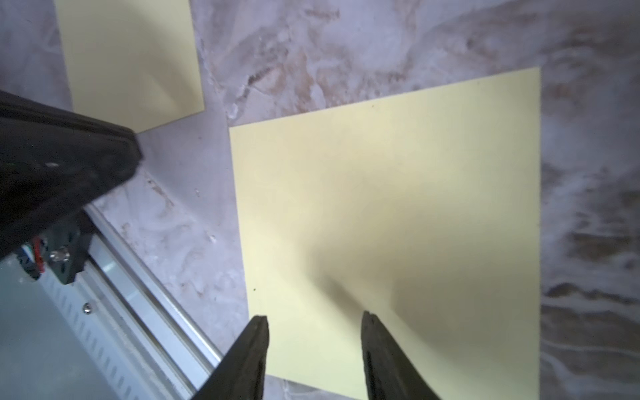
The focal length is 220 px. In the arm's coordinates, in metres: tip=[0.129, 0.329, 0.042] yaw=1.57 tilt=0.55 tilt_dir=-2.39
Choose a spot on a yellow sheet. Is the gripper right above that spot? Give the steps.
Yellow sheet: pixel (387, 192)
Going straight down, the gripper lands at: (336, 296)
Gap right in the picture ≈ 0.025 m
Gap up in the picture ≈ 0.052 m
Picture right, in the arm's axes = (cos(yaw), sin(yaw)) = (cos(1.57), sin(1.57)) = (0.001, 1.000)
Picture up, in the arm's axes = (-sin(yaw), cos(yaw)) = (-1.000, 0.001)
Move = gap right × picture right + gap up × picture up = 0.025 × (0.001, 1.000) + 0.052 × (-1.000, 0.001) = (-0.052, 0.025) m
Goal = tip + move = (0.129, 0.329) + (-0.052, 0.025) = (0.077, 0.354) m
Distance to move = √((-0.052)² + 0.025²) = 0.058 m
Lined up (within 0.02 m)? 0.058 ≥ 0.02, so no
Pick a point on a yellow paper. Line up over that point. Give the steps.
Yellow paper: pixel (127, 40)
Going straight down, the gripper lands at: (336, 296)
Gap right in the picture ≈ -0.154 m
Gap up in the picture ≈ 0.150 m
Picture right, in the arm's axes = (cos(yaw), sin(yaw)) = (cos(1.57), sin(1.57)) = (0.001, 1.000)
Picture up, in the arm's axes = (-sin(yaw), cos(yaw)) = (-1.000, 0.001)
Move = gap right × picture right + gap up × picture up = -0.154 × (0.001, 1.000) + 0.150 × (-1.000, 0.001) = (-0.150, -0.154) m
Goal = tip + move = (0.129, 0.329) + (-0.150, -0.154) = (-0.021, 0.175) m
Distance to move = √((-0.150)² + (-0.154)²) = 0.215 m
Already lined up (within 0.02 m)? 0.215 ≥ 0.02, so no
